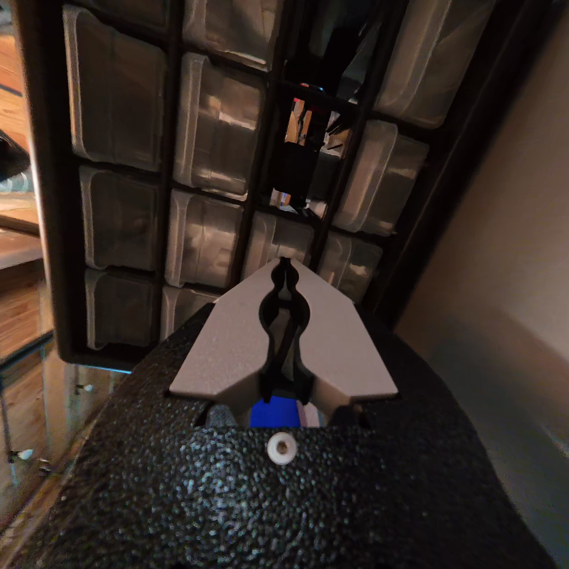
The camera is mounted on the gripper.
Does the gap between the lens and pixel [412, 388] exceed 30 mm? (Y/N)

Y

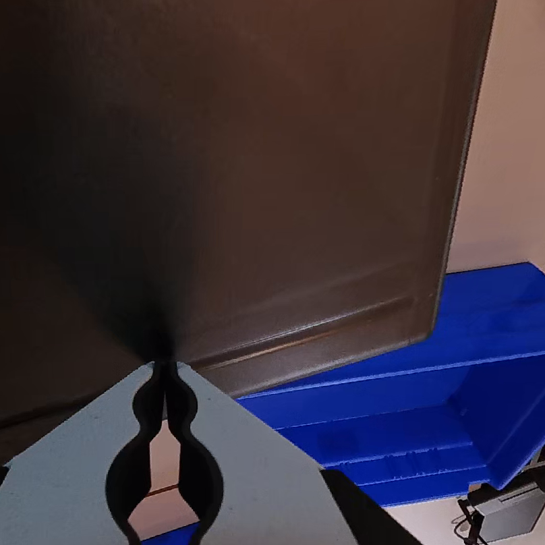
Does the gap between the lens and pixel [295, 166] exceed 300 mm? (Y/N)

N

